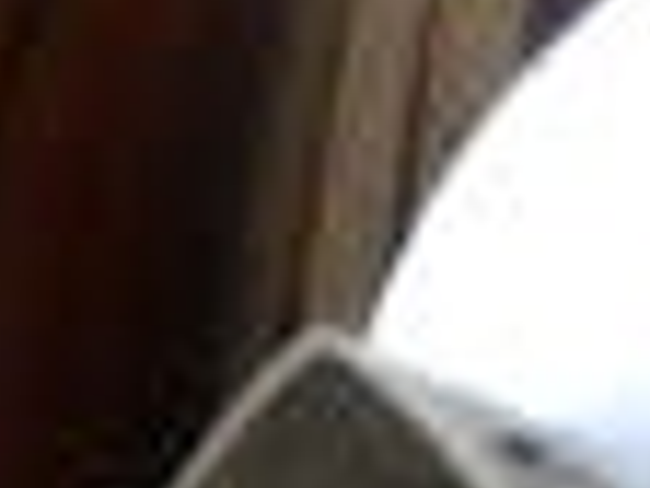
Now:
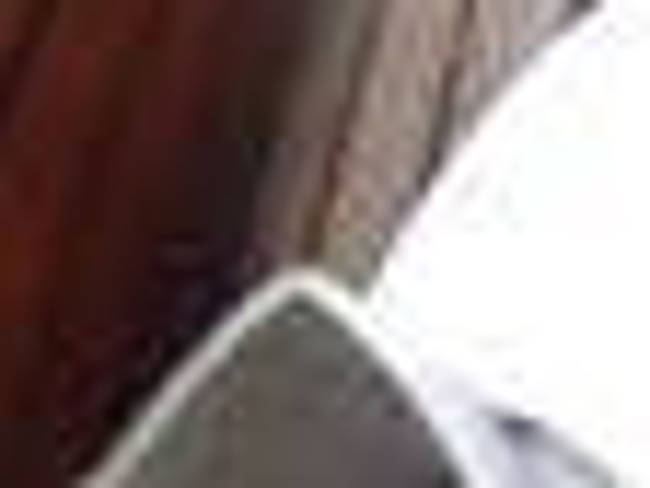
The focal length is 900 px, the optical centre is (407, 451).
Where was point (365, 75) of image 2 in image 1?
[337, 79]
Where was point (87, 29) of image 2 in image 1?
[61, 58]
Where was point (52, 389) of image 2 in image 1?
[59, 411]
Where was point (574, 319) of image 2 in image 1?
[558, 332]
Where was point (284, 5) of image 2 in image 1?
[250, 13]
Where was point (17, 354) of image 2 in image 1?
[23, 381]
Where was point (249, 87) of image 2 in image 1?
[223, 100]
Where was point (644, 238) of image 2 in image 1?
[615, 254]
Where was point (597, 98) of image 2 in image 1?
[564, 124]
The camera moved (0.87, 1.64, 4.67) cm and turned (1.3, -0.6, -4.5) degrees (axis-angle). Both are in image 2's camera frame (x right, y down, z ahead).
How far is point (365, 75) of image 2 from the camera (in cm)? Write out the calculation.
Match in image 1: (337, 79)
Lens distortion: too large to triangulate
Depth by eye ≈ 113.5 cm
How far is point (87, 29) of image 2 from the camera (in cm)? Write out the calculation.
Match in image 1: (61, 58)
Lens distortion: too large to triangulate
Depth by eye ≈ 110.5 cm
